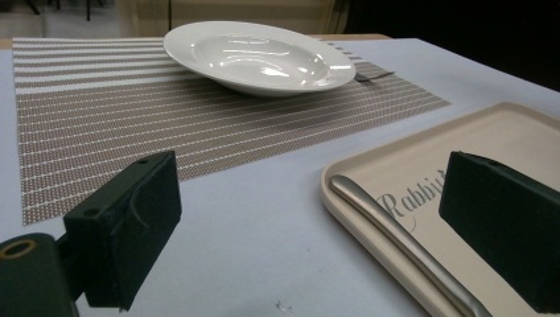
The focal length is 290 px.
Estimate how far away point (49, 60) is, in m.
0.294
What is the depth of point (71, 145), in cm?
19.8
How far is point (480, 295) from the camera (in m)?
0.157
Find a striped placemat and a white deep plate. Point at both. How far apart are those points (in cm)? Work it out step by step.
Striped placemat: pixel (115, 106), depth ≈ 24.7 cm
White deep plate: pixel (263, 60), depth ≈ 37.5 cm
Gap across the image ≈ 14.7 cm
Depth gap = 37.5 - 24.7 = 12.8 cm
Total distance = √(gap across the image² + depth gap²) = √(14.7² + 12.8²) = 19.5 cm
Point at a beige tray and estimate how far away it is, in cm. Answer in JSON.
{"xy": [507, 134], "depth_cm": 33.2}
